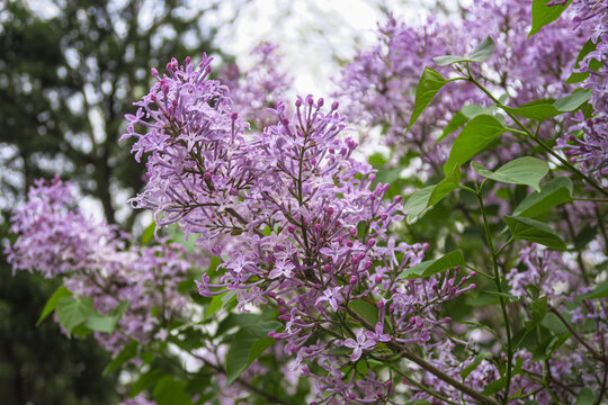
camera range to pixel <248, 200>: 577 millimetres
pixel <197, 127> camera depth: 566 millimetres
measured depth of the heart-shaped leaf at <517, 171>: 546 millimetres
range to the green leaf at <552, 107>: 587 millimetres
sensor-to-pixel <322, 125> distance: 568 millimetres
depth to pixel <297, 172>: 570 millimetres
